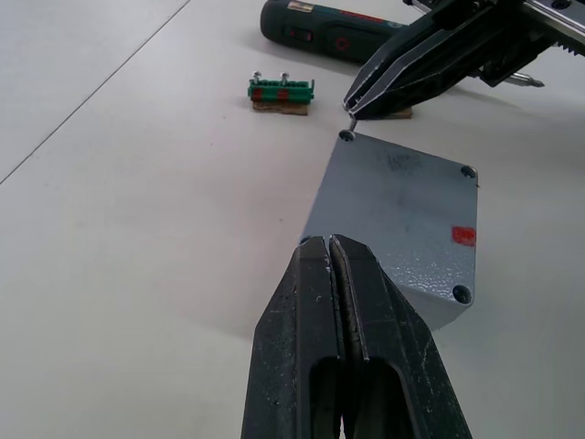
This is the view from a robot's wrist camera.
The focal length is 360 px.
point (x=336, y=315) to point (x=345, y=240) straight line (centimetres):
2.3
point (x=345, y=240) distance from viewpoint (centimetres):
8.5
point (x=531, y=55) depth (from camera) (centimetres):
15.3
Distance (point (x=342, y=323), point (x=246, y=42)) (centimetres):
30.0
